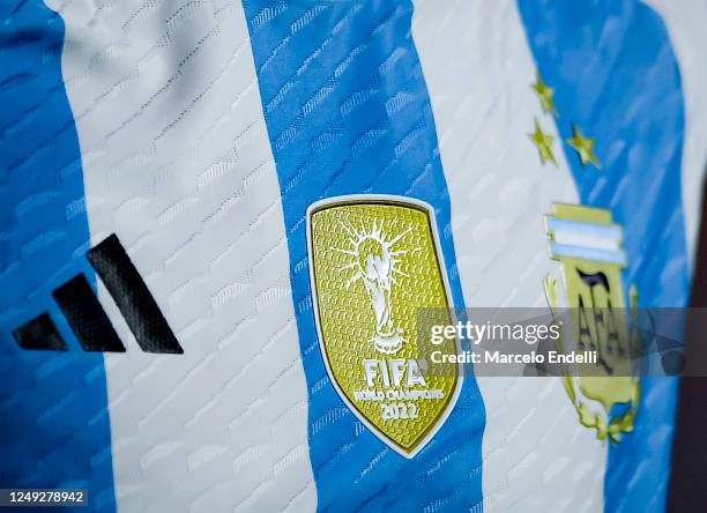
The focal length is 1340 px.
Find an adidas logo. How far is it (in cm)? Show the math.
Location: (95, 313)
Endpoints: (13, 332), (155, 302)
Span in pixels = √((155 − 13)² + (332 − 302)²) = 145 px
Real span ≈ 3.9 cm
Distance from the camera = focal length × real span / span in pixels = 1340 × 3.9 / 145 = 36.0 cm
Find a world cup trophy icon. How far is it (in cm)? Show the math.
Location: (377, 279)
Endpoints: (373, 222), (392, 354)
Span in pixels = √((392 − 373)² + (354 − 222)²) = 133 px
Real span ≈ 3.8 cm
Distance from the camera = focal length × real span / span in pixels = 1340 × 3.8 / 133 = 38.3 cm
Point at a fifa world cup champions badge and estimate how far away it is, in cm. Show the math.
Location: (381, 313)
Endpoints: (361, 198), (407, 456)
Span in pixels = √((407 − 361)² + (456 − 198)²) = 262 px
Real span ≈ 7.5 cm
Distance from the camera = focal length × real span / span in pixels = 1340 × 7.5 / 262 = 38.4 cm
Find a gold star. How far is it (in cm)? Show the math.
Location: (543, 143)
Endpoints: (535, 118), (555, 164)
Span in pixels = √((555 − 535)² + (164 − 118)²) = 50 px
Real span ≈ 1.6 cm
Distance from the camera = focal length × real span / span in pixels = 1340 × 1.6 / 50 = 42.9 cm
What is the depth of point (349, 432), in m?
0.383
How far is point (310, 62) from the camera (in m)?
0.388
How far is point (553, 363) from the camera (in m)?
0.416
